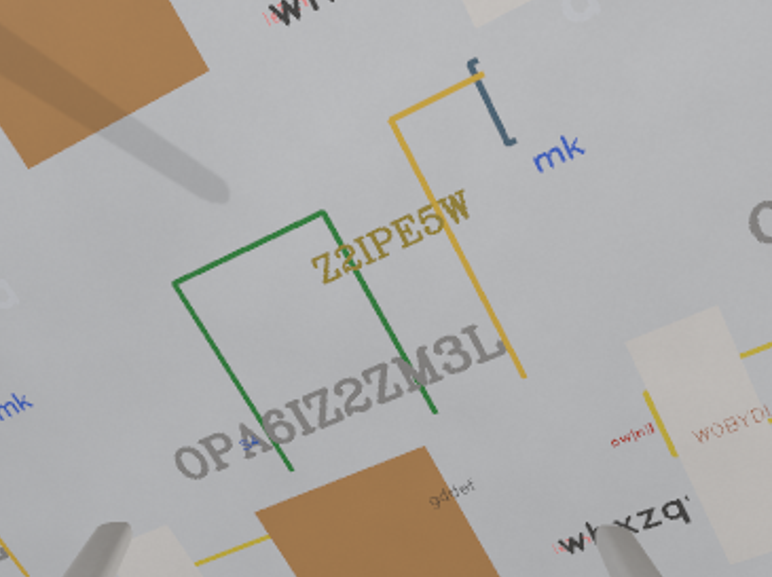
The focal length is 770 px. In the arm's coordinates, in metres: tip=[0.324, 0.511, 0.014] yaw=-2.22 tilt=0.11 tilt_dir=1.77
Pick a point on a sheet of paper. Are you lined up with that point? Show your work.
Sheet of paper: pixel (350, 182)
Spot straight below the gripper: (379, 380)
Offset right in the picture ≈ -0.006 m
Offset up in the picture ≈ 0.043 m
Picture right, in the arm's axes = (cos(yaw), sin(yaw)) = (cos(-2.22), sin(-2.22)) = (-0.605, -0.797)
Picture up, in the arm's axes = (-sin(yaw), cos(yaw)) = (0.797, -0.605)
Move = offset right · picture right + offset up · picture up = -0.006 · (-0.605, -0.797) + 0.043 · (0.797, -0.605) = (0.038, -0.021) m
Target = tip + move = (0.324, 0.511) + (0.038, -0.021) = (0.362, 0.490) m
Length of the move = √(0.038² + (-0.021)²) = 0.043 m
Lined up (within 0.02 m)? 0.043 ≥ 0.02, so no
